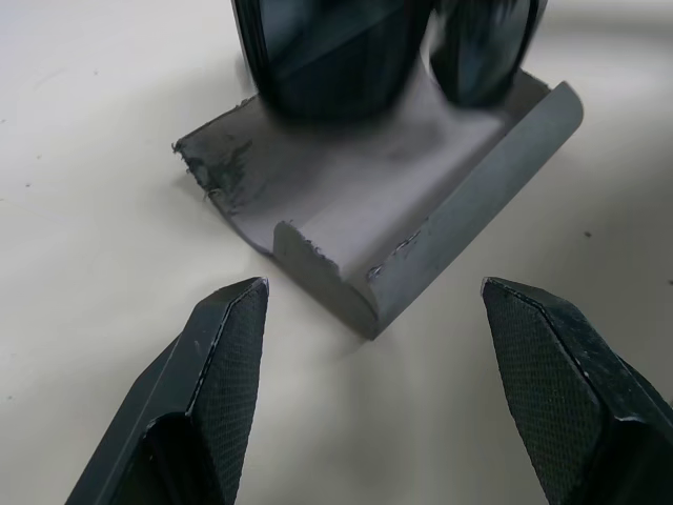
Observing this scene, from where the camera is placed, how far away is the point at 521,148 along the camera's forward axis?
16.9 cm

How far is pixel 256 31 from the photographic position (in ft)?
0.342

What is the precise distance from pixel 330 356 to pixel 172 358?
0.273 feet

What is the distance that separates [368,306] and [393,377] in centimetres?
2.5

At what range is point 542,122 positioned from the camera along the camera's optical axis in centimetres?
17.4

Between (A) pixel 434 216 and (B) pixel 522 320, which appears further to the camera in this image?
(A) pixel 434 216

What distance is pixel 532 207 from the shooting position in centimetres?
18.1

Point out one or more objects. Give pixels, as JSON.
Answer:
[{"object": "dark lenses", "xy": [338, 53]}]

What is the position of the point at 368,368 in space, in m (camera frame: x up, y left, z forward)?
(-0.038, -0.011, 0.141)

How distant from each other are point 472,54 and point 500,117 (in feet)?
0.256

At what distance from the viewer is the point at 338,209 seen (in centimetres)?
18.2

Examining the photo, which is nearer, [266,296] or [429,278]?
[266,296]

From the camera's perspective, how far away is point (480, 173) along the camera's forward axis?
6.10 inches

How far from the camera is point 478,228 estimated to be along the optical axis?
169 millimetres

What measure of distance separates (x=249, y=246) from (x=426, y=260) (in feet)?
0.243

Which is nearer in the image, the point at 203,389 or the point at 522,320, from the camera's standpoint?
the point at 203,389

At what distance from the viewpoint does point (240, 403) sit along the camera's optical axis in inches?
3.04

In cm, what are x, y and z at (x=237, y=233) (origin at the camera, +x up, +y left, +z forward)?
(1.0, 4.3, 17.9)
